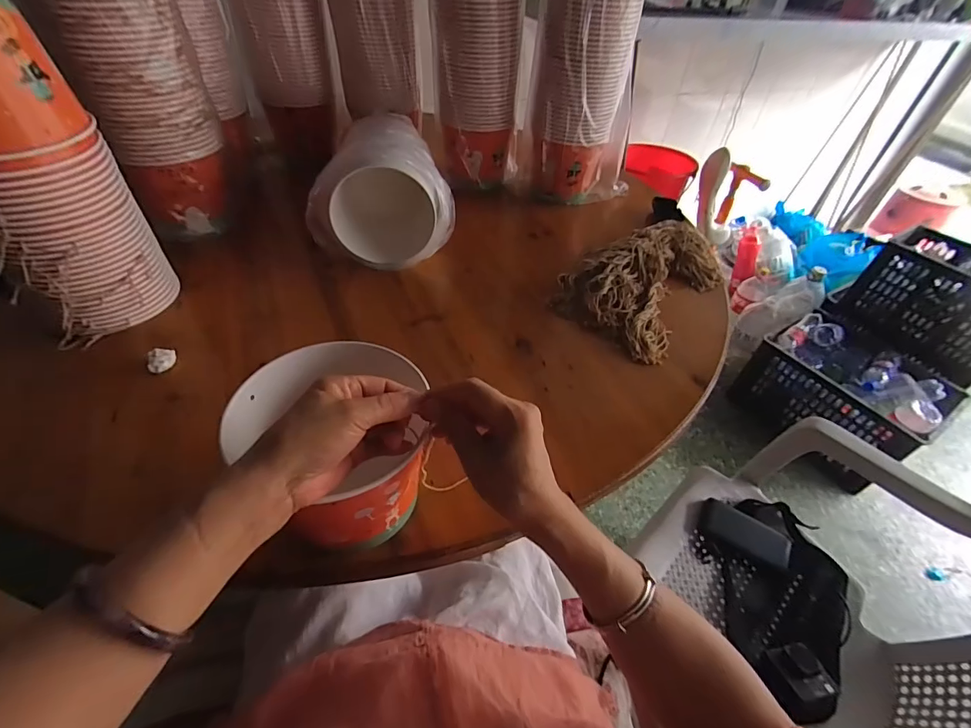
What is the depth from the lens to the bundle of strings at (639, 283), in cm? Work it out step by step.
Opposite edges: (687, 221), (600, 333)
Actual span across the view ≈ 23.7 cm
Span in the image = √((687 - 600)² + (333 - 221)²) = 142 px
Focal length ≈ 430 px
Depth = focal length · actual span / span in the image = 430 · 23.7 / 142 = 71.8 cm
